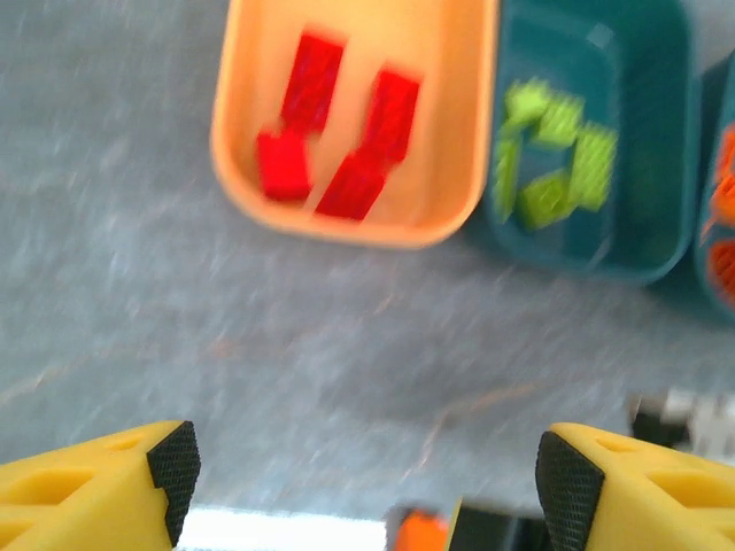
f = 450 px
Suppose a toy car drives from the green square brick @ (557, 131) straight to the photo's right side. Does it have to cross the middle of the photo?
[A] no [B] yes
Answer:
[A] no
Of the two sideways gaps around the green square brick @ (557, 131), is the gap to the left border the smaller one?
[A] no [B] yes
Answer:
[A] no
